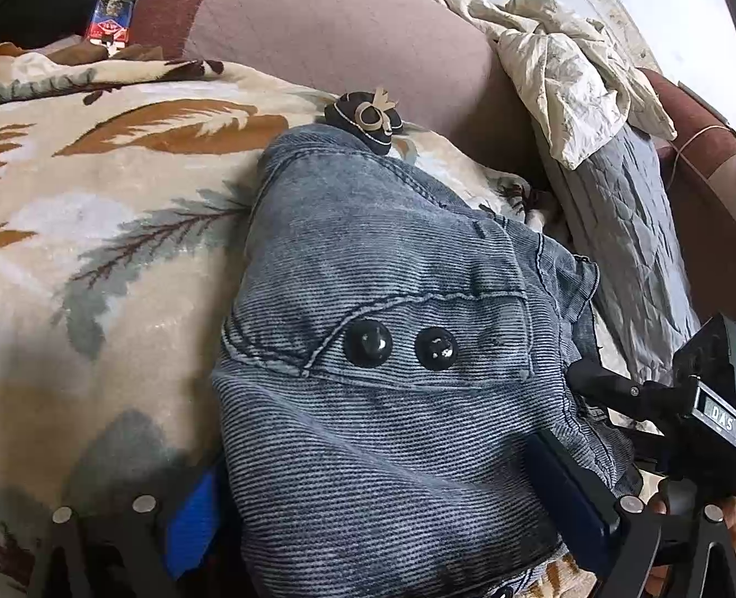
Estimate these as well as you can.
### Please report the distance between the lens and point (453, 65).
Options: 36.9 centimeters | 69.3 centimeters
36.9 centimeters

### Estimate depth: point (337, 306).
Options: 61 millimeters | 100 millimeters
100 millimeters

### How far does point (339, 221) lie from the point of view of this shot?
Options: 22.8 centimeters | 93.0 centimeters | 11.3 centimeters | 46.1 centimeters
11.3 centimeters

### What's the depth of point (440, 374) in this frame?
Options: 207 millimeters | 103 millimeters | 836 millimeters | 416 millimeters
103 millimeters

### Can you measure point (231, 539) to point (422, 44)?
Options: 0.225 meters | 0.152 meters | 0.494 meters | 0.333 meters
0.494 meters

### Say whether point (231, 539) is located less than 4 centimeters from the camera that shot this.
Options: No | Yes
No

